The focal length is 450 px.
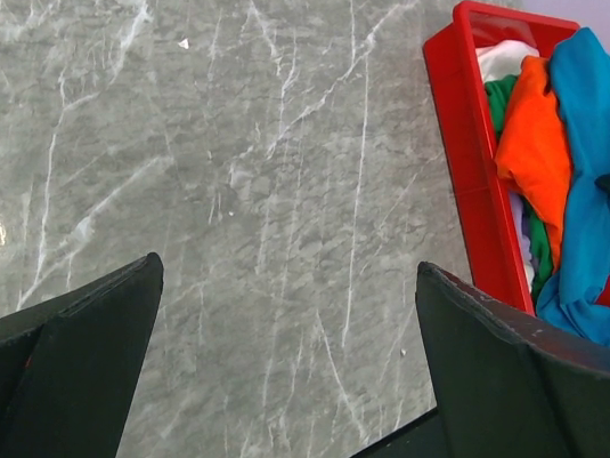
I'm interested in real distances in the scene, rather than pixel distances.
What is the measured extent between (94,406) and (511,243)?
1.580 ft

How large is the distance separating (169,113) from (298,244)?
0.169 m

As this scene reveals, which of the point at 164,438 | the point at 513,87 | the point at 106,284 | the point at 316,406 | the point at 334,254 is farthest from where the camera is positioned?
the point at 513,87

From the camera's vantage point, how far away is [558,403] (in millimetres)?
67

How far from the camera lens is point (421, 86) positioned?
56.2 cm

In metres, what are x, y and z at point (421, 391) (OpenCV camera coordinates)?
(0.129, 0.180, 0.499)

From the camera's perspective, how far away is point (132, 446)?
0.339 m

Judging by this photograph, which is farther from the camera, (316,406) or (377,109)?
(377,109)

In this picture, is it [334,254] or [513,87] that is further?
[513,87]

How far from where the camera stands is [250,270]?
1.334 feet

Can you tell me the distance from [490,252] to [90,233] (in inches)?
17.09

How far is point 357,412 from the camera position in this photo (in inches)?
17.73

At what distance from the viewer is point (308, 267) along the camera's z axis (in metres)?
0.440

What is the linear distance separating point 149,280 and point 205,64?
0.319 m

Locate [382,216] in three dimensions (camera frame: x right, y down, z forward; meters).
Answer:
(0.087, -0.014, 0.500)

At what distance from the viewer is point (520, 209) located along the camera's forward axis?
511mm

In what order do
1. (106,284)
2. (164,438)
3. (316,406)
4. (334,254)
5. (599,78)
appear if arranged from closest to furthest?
1. (106,284)
2. (164,438)
3. (316,406)
4. (334,254)
5. (599,78)

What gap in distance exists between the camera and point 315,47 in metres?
0.477

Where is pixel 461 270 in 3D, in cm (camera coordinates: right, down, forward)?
(19.6, 5.1, 55.9)

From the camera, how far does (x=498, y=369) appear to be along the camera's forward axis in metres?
0.087

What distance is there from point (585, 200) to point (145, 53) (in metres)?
0.469

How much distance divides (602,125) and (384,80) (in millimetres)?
245

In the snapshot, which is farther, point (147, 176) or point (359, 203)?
point (359, 203)
